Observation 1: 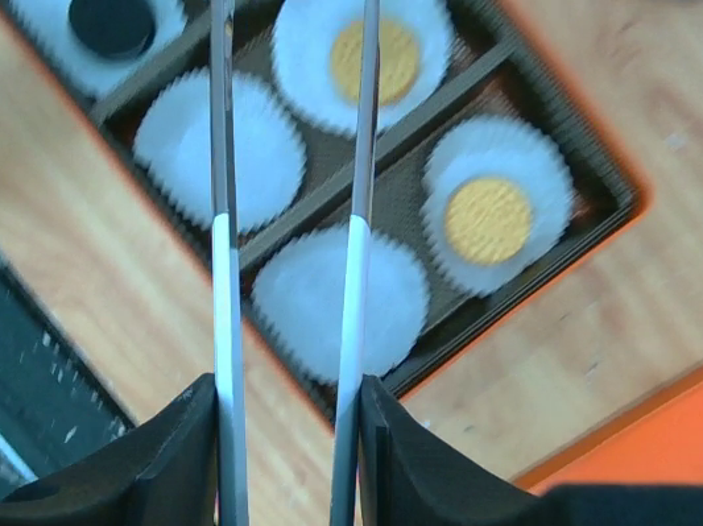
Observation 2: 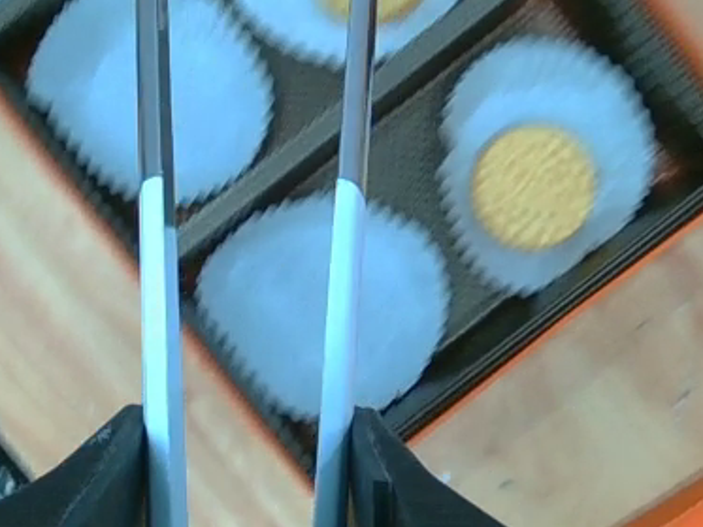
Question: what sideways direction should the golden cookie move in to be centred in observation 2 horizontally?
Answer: left

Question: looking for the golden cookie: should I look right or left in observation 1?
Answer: right

